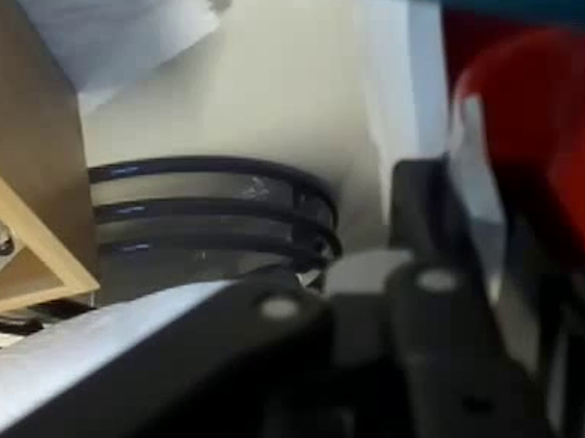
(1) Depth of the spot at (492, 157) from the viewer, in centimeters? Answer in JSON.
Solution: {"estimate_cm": 18.0}
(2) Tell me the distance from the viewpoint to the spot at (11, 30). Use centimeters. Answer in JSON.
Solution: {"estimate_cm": 26.2}
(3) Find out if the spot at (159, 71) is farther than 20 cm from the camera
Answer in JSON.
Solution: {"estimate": true}
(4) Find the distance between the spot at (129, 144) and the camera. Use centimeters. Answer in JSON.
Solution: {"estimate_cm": 36.0}
